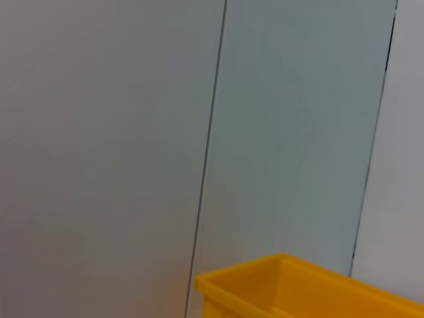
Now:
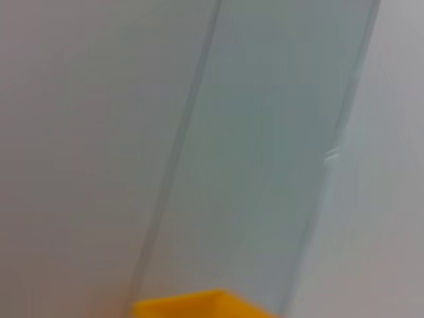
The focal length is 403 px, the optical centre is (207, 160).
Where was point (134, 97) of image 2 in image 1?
[175, 54]
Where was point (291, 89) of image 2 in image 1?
[350, 15]
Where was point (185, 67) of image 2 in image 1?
[227, 10]
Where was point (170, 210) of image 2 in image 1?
[232, 170]
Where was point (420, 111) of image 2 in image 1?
out of view
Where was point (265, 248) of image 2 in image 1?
[339, 195]
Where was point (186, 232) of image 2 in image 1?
[252, 191]
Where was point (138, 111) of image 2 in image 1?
[182, 69]
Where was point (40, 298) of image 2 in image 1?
[115, 275]
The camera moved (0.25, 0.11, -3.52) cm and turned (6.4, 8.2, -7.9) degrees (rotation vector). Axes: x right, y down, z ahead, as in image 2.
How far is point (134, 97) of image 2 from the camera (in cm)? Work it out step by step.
Same point in image 1: (175, 54)
Lens distortion: small
With the camera's turn undone = (175, 54) rotated by (-6.4, -8.2, 7.9) degrees = (129, 92)
Parallax in x = 129 - 134 = -5 px, too small to triangulate
Depth by eye: about 40.7 cm
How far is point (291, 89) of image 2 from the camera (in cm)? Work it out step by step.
Same point in image 1: (350, 15)
Lens distortion: small
With the camera's turn undone = (350, 15) rotated by (-6.4, -8.2, 7.9) degrees = (299, 84)
Parallax in x = 299 - 291 = 8 px, too small to triangulate
Depth by eye: about 65.5 cm
